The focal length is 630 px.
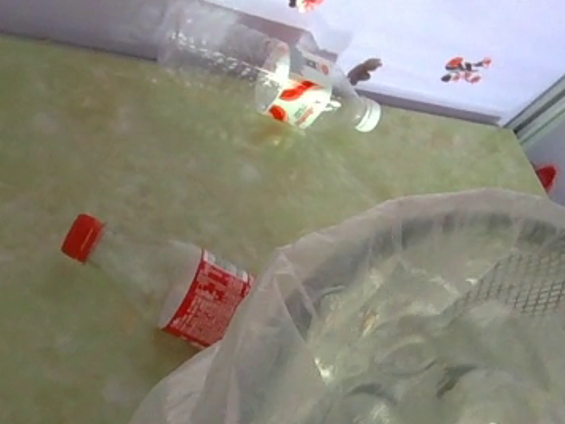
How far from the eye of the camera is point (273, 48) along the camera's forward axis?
0.599 m

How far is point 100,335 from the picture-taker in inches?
15.83

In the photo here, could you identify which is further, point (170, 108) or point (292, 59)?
point (292, 59)

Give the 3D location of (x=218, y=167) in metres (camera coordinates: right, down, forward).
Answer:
(-0.057, -0.039, 0.551)

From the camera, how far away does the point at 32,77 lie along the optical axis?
19.45 inches

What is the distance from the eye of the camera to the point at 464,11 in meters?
0.699

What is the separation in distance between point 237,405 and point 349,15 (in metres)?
0.599

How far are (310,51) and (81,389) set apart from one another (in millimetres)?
437

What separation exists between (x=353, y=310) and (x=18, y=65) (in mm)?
439

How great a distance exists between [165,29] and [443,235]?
18.64 inches

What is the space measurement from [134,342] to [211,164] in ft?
0.630

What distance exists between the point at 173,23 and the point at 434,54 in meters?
0.316

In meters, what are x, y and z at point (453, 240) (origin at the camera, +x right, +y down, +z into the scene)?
(0.045, 0.008, 0.172)

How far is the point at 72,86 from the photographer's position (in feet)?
1.677

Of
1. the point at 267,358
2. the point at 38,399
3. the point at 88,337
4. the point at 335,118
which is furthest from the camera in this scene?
the point at 335,118

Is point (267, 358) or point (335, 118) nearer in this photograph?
point (267, 358)

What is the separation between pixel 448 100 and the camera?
0.830 meters

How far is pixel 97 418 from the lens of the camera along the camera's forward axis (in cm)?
37.0

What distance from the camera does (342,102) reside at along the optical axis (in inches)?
24.53

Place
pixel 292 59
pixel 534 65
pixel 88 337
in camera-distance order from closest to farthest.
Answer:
1. pixel 88 337
2. pixel 292 59
3. pixel 534 65

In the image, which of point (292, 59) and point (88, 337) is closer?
point (88, 337)

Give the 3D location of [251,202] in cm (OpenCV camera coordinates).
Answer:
(-2.8, -0.8, 54.9)

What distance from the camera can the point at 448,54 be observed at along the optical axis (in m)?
0.753
